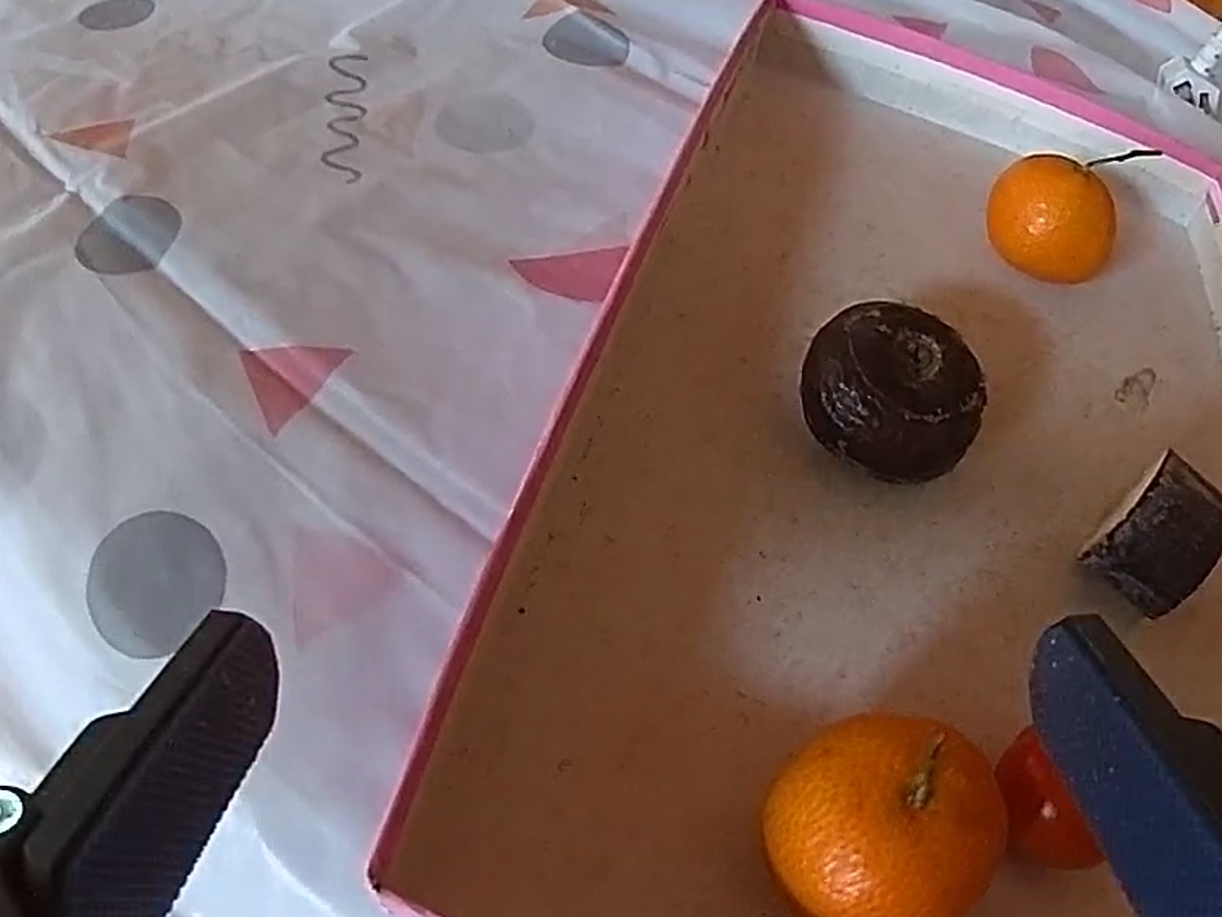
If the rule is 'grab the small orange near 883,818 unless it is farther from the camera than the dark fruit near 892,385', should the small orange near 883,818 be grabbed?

yes

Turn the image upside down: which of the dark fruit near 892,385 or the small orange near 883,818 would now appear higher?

the small orange

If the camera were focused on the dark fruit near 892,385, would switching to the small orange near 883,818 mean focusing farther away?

no

